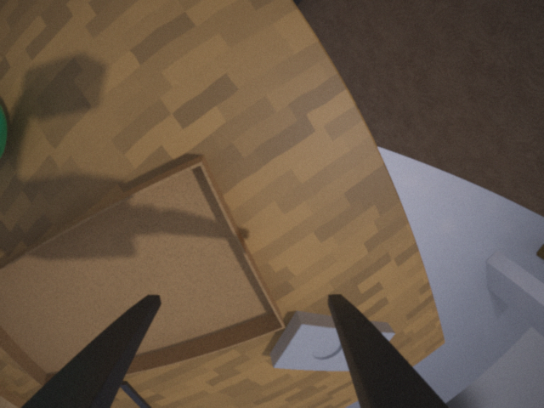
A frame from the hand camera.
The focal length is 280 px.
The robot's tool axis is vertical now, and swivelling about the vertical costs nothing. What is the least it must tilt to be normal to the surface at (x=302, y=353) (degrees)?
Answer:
0 deg
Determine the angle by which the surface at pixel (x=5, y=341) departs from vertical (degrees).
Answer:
0 deg
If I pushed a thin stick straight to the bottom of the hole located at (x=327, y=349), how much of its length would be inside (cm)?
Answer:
0.3 centimetres
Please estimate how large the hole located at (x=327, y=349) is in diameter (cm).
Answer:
2.7 centimetres
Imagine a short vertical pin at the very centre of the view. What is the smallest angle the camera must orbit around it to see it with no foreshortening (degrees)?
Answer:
67 deg
